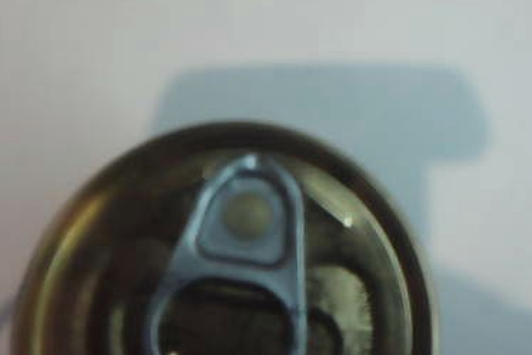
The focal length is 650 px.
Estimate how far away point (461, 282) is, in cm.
15.3
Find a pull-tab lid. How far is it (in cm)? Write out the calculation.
Location: (225, 295)
Opposite edges: (23, 287), (426, 287)
Size in the image = 426 - 23 = 403 px
Real size: about 5.3 cm
Depth = focal length * real size / size in the image = 650 * 5.3 / 403 = 8.5 cm
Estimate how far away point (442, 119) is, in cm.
16.4
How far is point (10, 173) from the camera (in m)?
0.170
